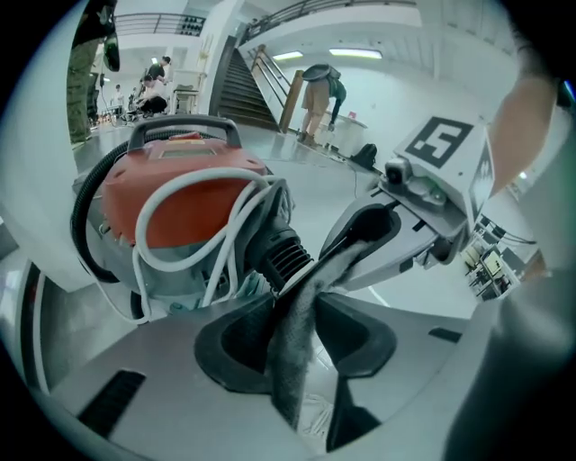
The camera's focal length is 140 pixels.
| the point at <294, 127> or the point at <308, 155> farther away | The point at <294, 127> |
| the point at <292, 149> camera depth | 1.1 meters |
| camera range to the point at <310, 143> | 2.1 meters |
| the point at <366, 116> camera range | 2.1 meters |
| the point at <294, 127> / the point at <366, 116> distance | 2.2 meters |
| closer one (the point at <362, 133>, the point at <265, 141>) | The point at <265, 141> |
